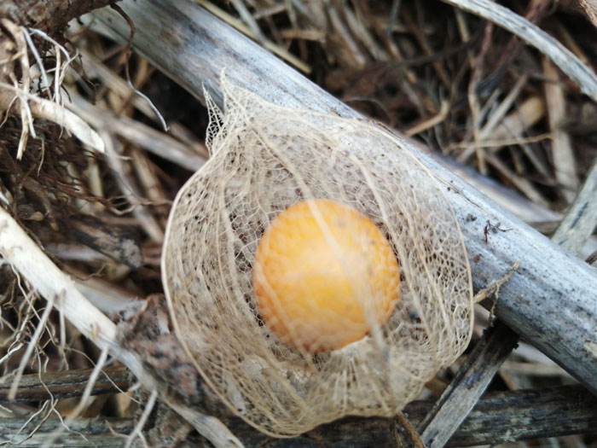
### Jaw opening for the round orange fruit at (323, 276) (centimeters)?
1.3

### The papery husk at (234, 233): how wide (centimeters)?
2.7

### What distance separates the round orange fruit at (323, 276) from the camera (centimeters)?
7.3

